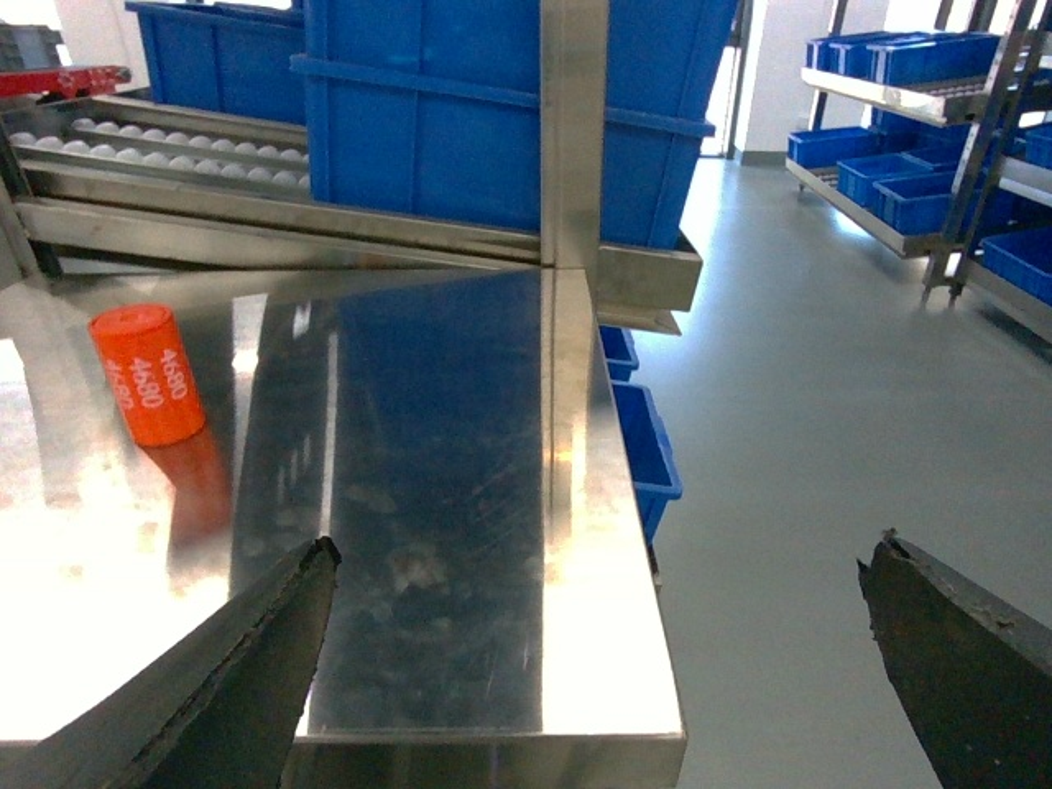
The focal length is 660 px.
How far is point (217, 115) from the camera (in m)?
1.135
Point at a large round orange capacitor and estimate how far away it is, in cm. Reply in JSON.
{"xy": [137, 337], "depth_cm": 40.0}
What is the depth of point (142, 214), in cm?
74.9
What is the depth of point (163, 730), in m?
0.066
